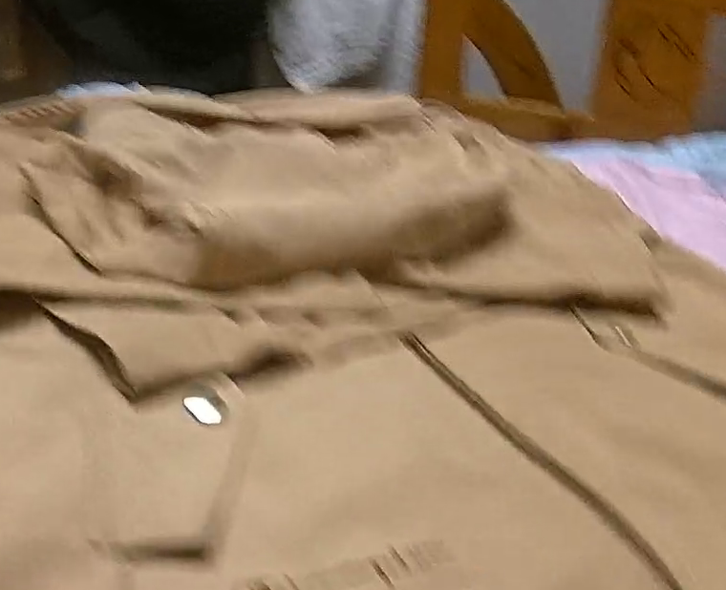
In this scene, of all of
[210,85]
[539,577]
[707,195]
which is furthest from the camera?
[210,85]

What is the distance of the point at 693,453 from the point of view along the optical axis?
311 mm

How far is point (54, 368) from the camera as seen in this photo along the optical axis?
28.4 cm

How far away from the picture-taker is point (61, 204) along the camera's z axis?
0.392m

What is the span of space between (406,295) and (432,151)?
137 mm

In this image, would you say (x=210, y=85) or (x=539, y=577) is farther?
(x=210, y=85)

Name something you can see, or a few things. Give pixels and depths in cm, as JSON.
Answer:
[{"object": "white towel", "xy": [353, 11], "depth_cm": 101.6}, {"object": "large tan coat", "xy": [325, 460], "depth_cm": 27.4}]

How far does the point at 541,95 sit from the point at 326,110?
75.5 centimetres

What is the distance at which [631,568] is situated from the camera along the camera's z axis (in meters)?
0.232

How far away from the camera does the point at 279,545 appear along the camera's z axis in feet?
0.754

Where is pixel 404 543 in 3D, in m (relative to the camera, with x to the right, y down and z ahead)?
(0.015, 0.085, 0.237)

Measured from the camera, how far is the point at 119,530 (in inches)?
8.35

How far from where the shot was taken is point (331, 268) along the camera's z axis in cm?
38.0

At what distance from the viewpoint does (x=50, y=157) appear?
441mm

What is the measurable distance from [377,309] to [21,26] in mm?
872

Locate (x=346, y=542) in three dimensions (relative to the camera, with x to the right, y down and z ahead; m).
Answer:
(-0.005, 0.084, 0.234)

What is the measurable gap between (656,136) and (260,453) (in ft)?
2.088

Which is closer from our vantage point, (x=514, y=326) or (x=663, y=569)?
(x=663, y=569)
